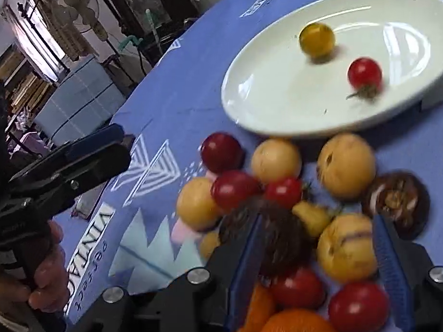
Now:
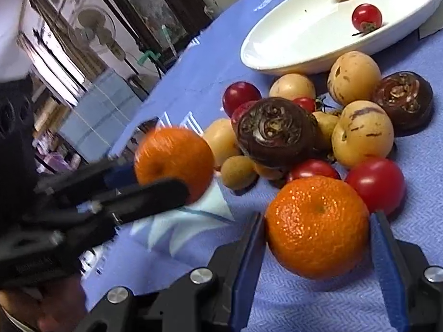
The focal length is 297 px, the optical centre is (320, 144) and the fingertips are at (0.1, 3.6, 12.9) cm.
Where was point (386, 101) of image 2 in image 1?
[380, 209]
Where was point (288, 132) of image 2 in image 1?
[274, 248]
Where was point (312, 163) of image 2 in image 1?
[297, 270]
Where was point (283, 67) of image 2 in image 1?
[269, 133]
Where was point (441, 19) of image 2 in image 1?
out of view
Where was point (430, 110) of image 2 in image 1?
[424, 224]
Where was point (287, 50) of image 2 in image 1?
[274, 102]
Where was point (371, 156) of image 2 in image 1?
[358, 282]
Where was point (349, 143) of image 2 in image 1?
[336, 263]
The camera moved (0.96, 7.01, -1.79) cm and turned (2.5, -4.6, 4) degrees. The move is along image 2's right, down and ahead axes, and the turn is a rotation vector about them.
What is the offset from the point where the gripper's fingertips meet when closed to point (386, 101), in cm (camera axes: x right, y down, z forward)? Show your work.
Match in image 1: (380, 209)
Lens distortion: small
Without the rotation = (380, 209) rotated by (-2.5, 4.6, -4) degrees = (411, 219)
Shift in y = 219 - 101 = 118 px
Pixels from centre = 219 - 144 = 75 px
Depth = (focal length * move down - pixels from centre * move ahead) / shift = (297 * 7.01 - 75 * (-1.79)) / 118 = (2081.97 - (-134.25)) / 118 = 2216.22 / 118 = 18.8 cm
Right of the camera ≈ 4.3 cm
Down from the camera ≈ -2.8 cm
From the fingertips = (right, down, depth) - fingertips = (4.3, -2.8, 18.8) - (0.1, 3.6, 12.9) = (4.2, -6.4, 5.9) cm
Between the fingers? no
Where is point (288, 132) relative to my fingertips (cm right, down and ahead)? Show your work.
Match in image 1: (274, 248)
Lens distortion: small
Without the rotation = (274, 248) rotated by (-2.5, 4.6, -4) degrees = (305, 264)
Shift in y = 264 - 132 = 132 px
Pixels from centre = 264 - 144 = 120 px
Depth = (focal length * move down - pixels from centre * move ahead) / shift = (297 * 7.01 - 120 * (-1.79)) / 132 = (2081.97 - (-214.8)) / 132 = 2296.77 / 132 = 17.4 cm
Right of the camera = (x - centre x) * depth / focal length = (288 - 320) * 17.4 / 297 = -1.9 cm
Down from the camera = (y - centre y) * depth / focal length = (132 - 144) * 17.4 / 297 = -0.7 cm
From the fingertips = (right, down, depth) - fingertips = (-1.9, -0.7, 17.4) - (0.1, 3.6, 12.9) = (-2.0, -4.3, 4.5) cm
Between the fingers? no
